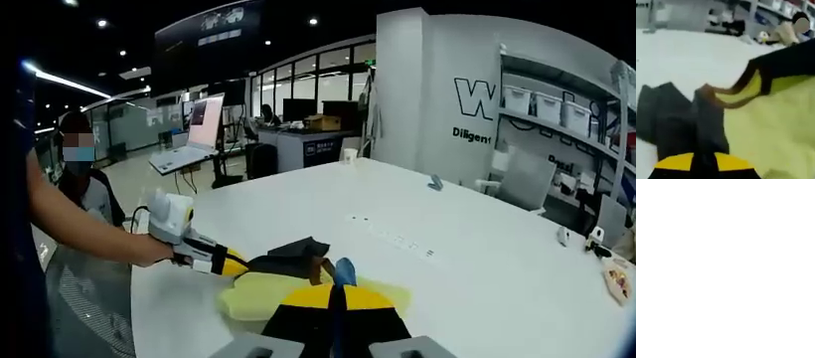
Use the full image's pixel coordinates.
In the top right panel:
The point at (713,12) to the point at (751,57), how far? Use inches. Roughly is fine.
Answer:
94 inches
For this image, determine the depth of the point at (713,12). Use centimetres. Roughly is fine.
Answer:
264 centimetres
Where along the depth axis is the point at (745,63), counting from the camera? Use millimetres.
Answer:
527 millimetres
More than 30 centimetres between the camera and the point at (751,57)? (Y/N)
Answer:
Y
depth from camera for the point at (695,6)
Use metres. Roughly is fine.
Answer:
2.43 metres
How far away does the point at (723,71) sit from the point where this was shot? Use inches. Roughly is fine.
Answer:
16 inches
